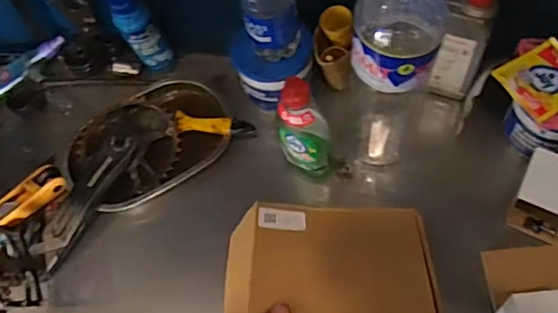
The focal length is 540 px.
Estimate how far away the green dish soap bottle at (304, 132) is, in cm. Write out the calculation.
Endpoints: (290, 76), (315, 177)
True size ≈ 12.3 cm
Size in pixels = √((315 − 290)² + (177 − 76)²) = 104 px
Depth = focal length × true size / size in pixels = 540 × 12.3 / 104 = 63.9 cm
